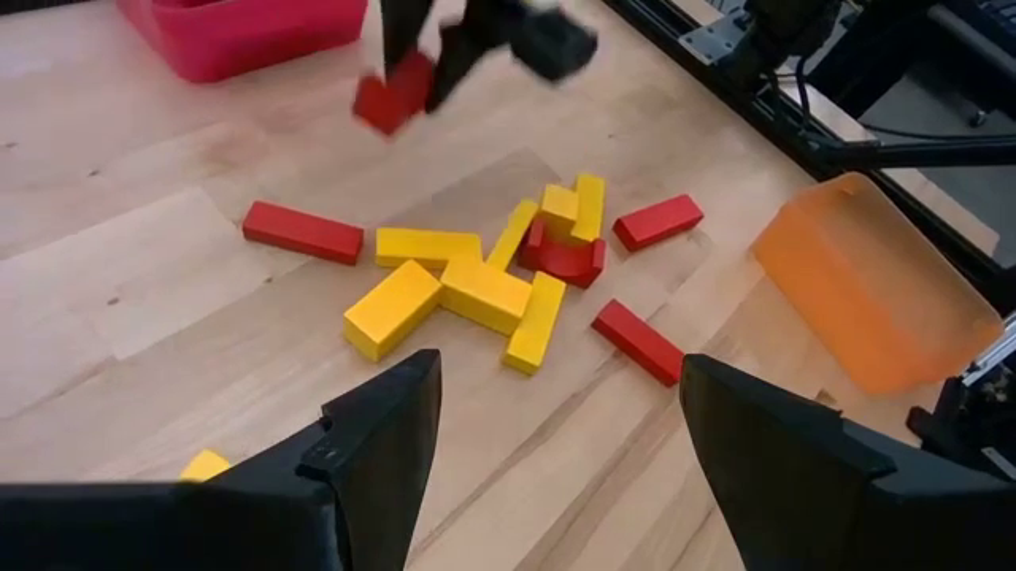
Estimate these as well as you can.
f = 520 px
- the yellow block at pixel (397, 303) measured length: 6.6 centimeters.
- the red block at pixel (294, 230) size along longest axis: 7.7 centimeters.
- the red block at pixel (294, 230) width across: 2.6 centimeters.
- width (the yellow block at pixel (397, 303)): 3.4 centimeters.
